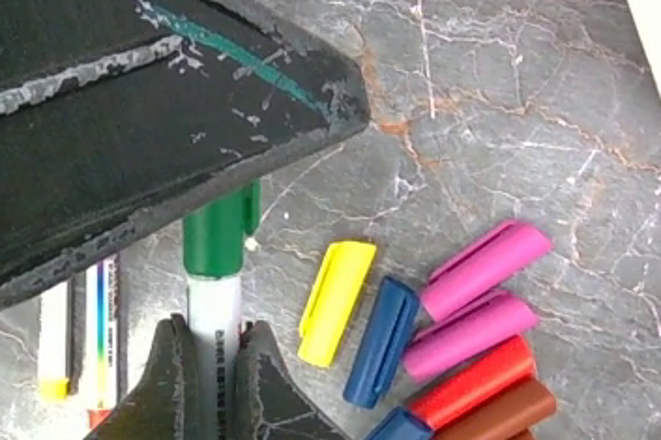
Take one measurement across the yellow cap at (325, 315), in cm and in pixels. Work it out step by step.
Real span ≈ 4.1 cm
Edges: (308, 362), (354, 242)
Apparent span = √((354 - 308)² + (362 - 242)²) = 129 px
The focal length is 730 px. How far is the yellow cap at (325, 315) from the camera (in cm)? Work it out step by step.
Distance from the camera = focal length · real span / apparent span = 730 · 4.1 / 129 = 23.2 cm
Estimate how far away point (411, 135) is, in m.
0.237
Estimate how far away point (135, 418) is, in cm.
9.4
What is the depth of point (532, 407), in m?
0.214
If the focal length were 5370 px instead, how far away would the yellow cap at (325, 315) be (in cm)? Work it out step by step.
Distance from the camera = focal length · real span / apparent span = 5370 · 4.1 / 129 = 170.7 cm
